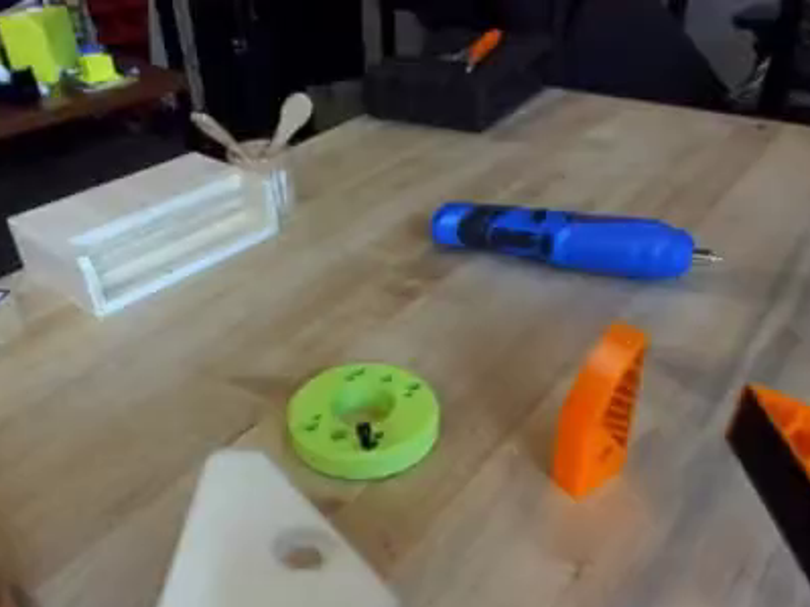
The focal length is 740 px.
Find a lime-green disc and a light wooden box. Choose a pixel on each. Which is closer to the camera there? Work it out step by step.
Lime-green disc: at (362, 409), depth ≈ 45.2 cm
Light wooden box: at (112, 242), depth ≈ 57.1 cm
Depths: 45.2 < 57.1
Closer: lime-green disc
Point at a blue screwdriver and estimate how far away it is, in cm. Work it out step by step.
Position in the image: (599, 244)
Edges: (431, 225), (719, 257)
Apparent size = √((719 − 431)² + (257 − 225)²) = 290 px
Real size ≈ 23.2 cm
Distance = focal length × real size / apparent size = 740 × 23.2 / 290 = 59.2 cm
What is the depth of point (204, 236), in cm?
62.5
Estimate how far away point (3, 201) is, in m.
2.862
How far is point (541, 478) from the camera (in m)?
0.407
